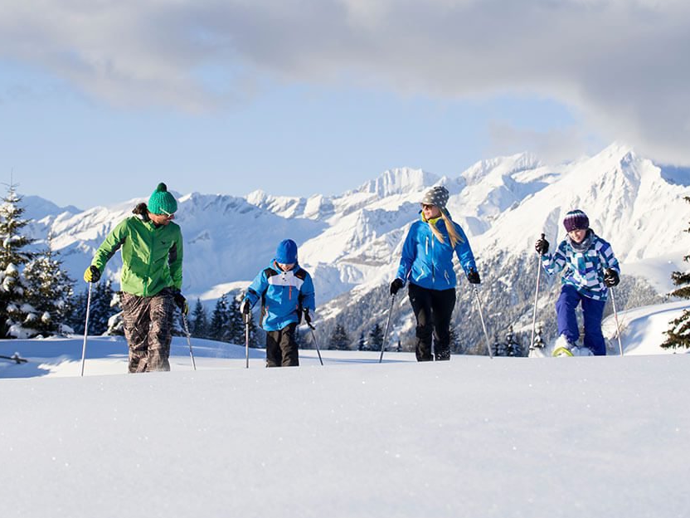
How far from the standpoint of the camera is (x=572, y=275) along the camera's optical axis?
366 inches

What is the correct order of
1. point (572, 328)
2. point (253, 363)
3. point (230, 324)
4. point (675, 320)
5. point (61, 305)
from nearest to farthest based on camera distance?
point (572, 328), point (253, 363), point (675, 320), point (61, 305), point (230, 324)

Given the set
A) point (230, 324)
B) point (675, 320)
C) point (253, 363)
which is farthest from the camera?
point (230, 324)

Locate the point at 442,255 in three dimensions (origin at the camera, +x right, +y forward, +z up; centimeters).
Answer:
(126, 986, 5)

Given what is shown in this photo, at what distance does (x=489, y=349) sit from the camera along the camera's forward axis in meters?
9.74

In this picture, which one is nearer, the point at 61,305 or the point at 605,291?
the point at 605,291

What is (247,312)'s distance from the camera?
409 inches

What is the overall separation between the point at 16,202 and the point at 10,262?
11.0 feet

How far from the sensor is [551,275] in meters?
9.08

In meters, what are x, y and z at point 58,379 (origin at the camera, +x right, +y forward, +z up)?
(-1.91, 5.03, -0.81)

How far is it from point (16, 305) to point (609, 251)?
27.8 m

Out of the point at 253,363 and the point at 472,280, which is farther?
the point at 253,363

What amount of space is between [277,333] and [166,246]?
1840 mm

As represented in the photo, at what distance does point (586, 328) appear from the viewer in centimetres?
923

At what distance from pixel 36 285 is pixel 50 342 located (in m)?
11.9

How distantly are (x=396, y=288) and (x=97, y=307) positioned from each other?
1873 inches

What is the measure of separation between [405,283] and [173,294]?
3059 millimetres

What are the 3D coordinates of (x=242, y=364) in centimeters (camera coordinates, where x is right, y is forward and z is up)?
(-228, 1686, -236)

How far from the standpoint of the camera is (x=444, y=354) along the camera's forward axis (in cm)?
1003

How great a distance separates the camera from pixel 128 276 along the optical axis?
9461 millimetres

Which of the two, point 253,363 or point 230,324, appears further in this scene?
point 230,324

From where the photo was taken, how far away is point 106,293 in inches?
2150

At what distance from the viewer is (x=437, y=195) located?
33.6 feet
